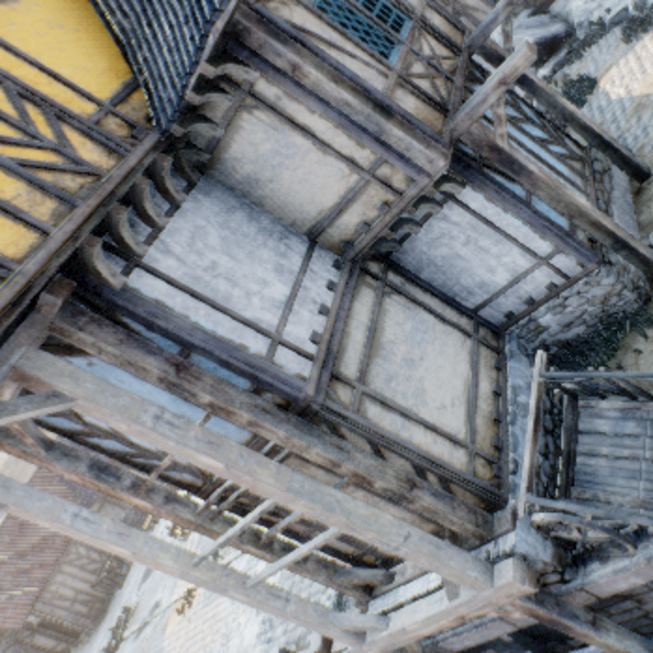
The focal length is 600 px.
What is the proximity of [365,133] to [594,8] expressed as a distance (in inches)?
491

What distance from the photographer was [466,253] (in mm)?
8843

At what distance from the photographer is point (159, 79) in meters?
7.11

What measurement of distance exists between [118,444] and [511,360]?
571 centimetres

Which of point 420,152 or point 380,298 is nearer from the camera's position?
point 420,152

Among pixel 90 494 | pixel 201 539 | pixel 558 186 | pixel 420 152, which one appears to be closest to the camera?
pixel 420 152

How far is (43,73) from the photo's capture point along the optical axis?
6.86 m

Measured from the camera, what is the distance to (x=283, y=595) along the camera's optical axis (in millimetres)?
9142

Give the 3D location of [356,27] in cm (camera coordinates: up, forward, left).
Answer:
(401, 750, -39)

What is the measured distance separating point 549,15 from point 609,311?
43.1 feet

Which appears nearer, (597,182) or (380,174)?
(380,174)

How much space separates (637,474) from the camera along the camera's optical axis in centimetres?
666

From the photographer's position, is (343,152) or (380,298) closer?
(343,152)

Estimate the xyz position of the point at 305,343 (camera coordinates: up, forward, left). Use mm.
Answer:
(-154, 7614, 211)

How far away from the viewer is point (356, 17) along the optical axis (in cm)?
763

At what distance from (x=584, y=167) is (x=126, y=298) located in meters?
7.58

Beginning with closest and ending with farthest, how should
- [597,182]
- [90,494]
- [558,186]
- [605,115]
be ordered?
[558,186] < [597,182] < [605,115] < [90,494]

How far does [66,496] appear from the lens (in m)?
35.4

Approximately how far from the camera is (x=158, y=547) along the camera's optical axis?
8.65 meters

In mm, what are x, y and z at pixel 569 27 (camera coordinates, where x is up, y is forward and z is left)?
(8782, 15632, -7121)

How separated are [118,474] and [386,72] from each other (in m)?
6.37

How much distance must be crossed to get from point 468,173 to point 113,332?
466 cm

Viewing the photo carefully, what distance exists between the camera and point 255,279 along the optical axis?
7721mm
